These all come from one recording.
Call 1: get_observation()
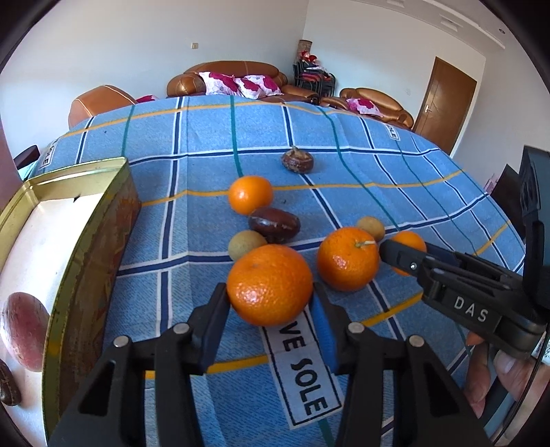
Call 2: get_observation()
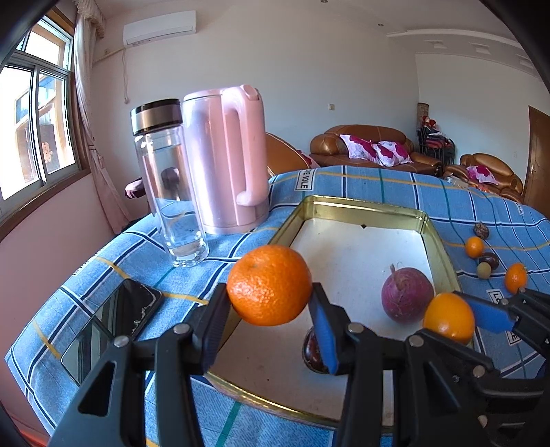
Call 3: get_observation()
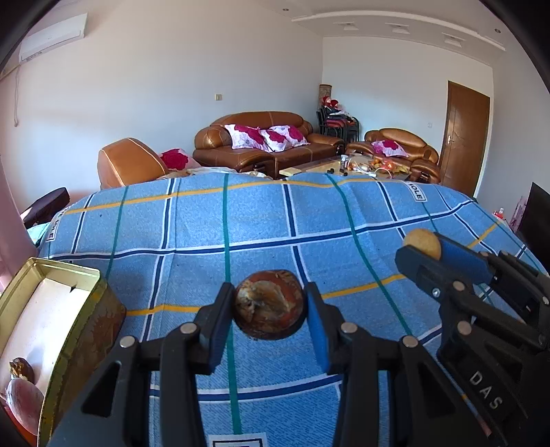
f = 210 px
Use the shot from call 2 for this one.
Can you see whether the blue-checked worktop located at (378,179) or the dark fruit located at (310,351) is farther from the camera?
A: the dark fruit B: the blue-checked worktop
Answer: B
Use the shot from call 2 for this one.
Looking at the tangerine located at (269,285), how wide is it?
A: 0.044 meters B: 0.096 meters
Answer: A
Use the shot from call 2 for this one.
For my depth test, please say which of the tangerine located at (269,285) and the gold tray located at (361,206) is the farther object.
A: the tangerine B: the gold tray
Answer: B
